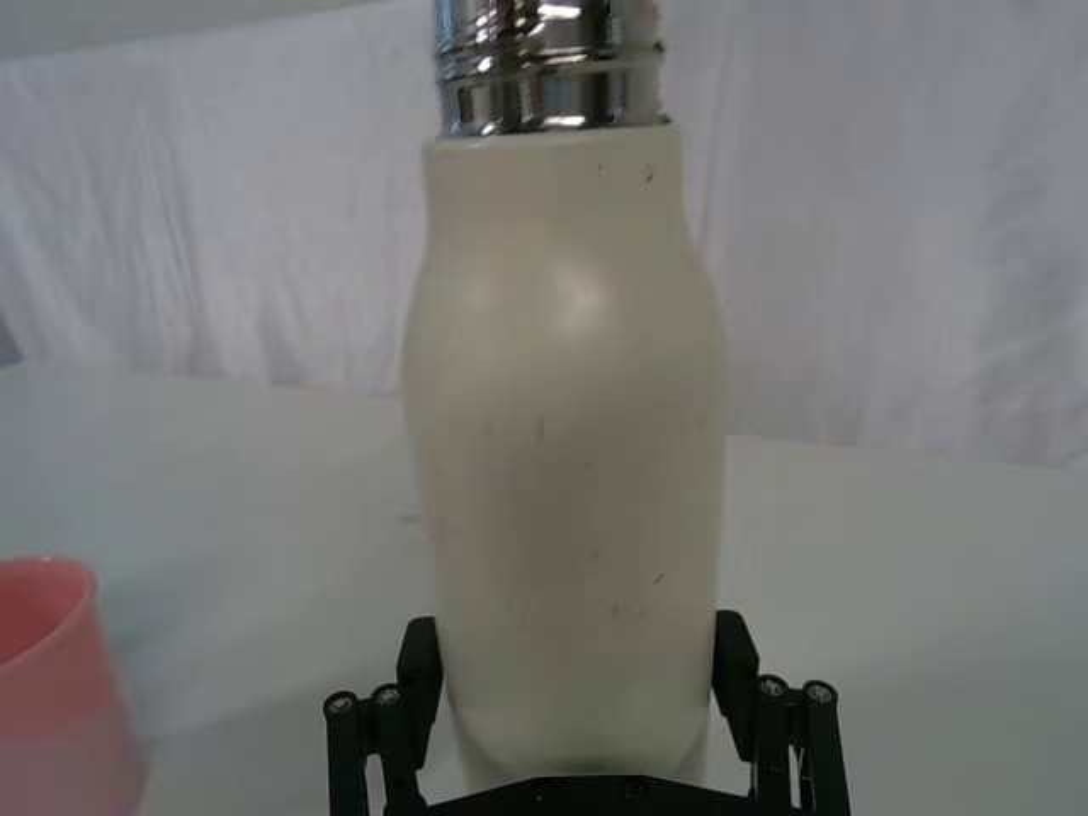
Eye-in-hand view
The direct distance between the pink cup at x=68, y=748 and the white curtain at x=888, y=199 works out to fifty-one centimetres.
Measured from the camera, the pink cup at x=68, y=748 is twenty centimetres away.
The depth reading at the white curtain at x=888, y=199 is forty-four centimetres.
